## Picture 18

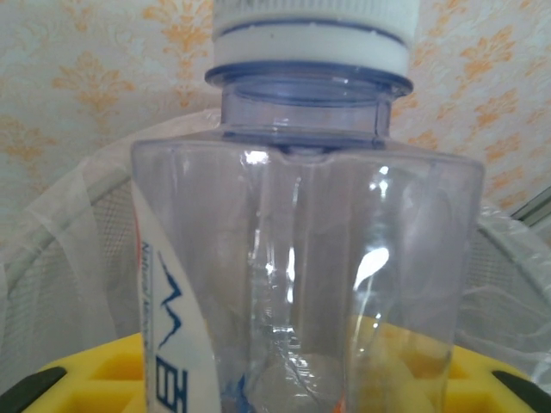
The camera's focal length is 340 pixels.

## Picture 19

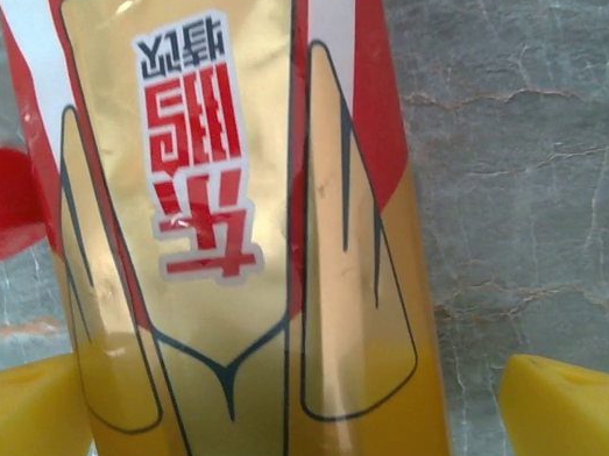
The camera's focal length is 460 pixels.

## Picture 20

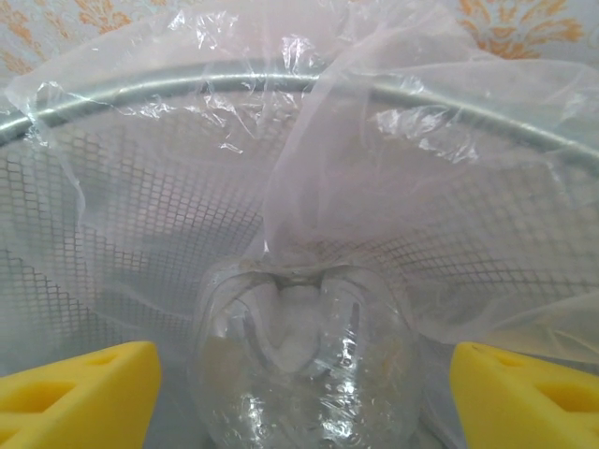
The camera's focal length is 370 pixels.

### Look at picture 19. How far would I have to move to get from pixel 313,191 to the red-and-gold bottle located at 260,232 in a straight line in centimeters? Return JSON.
{"answer_cm": 1}

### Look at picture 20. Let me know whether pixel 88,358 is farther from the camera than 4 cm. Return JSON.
{"answer": true}

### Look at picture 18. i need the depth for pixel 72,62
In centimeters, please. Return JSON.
{"answer_cm": 25}

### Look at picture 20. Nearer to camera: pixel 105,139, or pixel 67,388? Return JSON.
{"answer": "pixel 67,388"}

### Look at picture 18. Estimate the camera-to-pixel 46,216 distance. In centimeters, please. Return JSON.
{"answer_cm": 13}

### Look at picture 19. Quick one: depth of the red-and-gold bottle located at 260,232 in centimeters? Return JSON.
{"answer_cm": 7}

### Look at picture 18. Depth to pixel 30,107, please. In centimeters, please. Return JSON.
{"answer_cm": 28}

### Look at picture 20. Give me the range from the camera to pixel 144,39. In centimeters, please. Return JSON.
{"answer_cm": 10}

